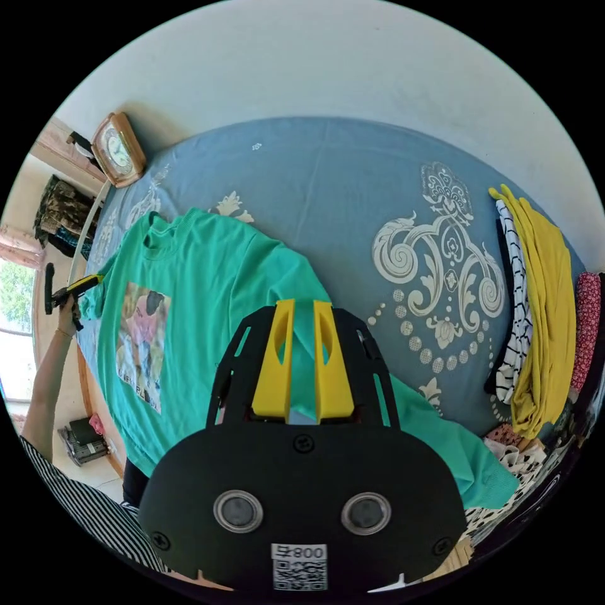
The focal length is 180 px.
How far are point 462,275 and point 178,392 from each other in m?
0.542

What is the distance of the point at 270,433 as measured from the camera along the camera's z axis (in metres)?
0.047

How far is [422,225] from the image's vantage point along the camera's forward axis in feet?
0.733

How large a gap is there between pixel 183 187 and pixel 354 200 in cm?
43.1

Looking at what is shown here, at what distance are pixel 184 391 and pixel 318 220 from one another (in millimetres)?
385

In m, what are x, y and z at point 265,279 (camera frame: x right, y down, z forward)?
(-0.058, -0.041, 0.254)

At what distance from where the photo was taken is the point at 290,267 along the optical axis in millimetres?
238

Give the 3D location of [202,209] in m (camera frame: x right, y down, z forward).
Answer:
(-0.203, -0.194, 0.284)

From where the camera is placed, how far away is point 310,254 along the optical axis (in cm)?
25.3

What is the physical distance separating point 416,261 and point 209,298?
13.07 inches

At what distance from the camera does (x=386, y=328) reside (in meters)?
0.223

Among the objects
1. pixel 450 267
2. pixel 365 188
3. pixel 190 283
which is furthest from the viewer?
pixel 190 283

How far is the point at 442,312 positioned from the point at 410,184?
0.221 m

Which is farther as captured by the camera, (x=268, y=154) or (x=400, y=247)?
(x=268, y=154)

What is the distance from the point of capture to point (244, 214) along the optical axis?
28.3cm

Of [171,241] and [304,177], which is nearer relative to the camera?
[304,177]

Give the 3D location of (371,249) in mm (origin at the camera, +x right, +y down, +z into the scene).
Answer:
(96, -83, 237)

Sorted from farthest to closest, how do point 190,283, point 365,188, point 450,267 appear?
point 190,283, point 365,188, point 450,267

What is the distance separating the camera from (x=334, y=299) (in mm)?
240

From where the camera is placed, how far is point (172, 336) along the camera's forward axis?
284 millimetres

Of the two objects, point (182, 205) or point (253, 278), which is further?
point (182, 205)

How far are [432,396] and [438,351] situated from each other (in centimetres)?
6.7

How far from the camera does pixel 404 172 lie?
23.4 centimetres
